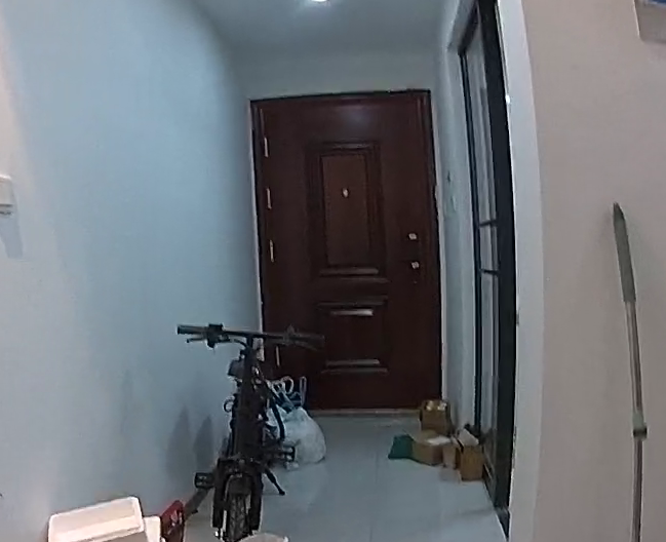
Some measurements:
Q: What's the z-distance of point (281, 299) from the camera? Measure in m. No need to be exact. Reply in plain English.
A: From the viewpoint of this photo, point (281, 299) is 4.3 m away.
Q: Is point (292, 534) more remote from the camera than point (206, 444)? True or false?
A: false
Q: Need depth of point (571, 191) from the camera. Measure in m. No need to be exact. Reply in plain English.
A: Measured from the camera, point (571, 191) is 1.5 m away.
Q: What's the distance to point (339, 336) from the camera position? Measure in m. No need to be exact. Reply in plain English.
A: Measured from the camera, point (339, 336) is 4.2 m away.
